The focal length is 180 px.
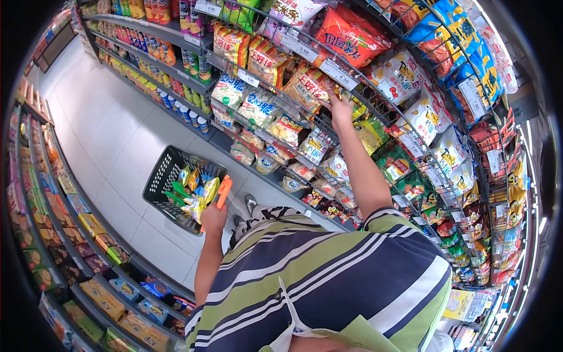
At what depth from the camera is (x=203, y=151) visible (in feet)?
4.867

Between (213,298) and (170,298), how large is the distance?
1.214m

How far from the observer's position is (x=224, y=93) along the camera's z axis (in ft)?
2.577

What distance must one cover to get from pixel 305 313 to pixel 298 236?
22.3cm

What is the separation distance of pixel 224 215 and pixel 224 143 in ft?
2.771

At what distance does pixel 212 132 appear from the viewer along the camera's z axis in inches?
52.39

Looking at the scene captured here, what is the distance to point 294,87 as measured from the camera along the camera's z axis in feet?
1.771

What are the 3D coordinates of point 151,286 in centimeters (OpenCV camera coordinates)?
(-93.3, 78.8, 86.6)

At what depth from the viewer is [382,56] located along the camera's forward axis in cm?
42.5

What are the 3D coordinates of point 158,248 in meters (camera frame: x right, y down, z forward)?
(-1.044, 0.604, 1.184)

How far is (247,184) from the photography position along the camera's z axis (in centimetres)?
158.9

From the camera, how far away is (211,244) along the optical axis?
0.502 m

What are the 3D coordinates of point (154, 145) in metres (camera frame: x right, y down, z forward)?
(-1.153, -0.287, 1.337)

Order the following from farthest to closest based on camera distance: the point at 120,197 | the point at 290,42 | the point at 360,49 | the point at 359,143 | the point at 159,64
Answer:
1. the point at 120,197
2. the point at 159,64
3. the point at 359,143
4. the point at 290,42
5. the point at 360,49

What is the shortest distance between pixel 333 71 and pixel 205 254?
0.599 metres

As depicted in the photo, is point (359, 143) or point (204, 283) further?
point (359, 143)

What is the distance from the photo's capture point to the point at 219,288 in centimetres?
30.7

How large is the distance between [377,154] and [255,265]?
2.350 ft

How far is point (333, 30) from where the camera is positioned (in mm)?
293

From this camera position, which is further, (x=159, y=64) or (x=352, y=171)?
(x=159, y=64)

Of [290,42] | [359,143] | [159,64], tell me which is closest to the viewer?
[290,42]

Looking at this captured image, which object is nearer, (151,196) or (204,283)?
(204,283)

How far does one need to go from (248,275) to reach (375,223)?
25.6 cm
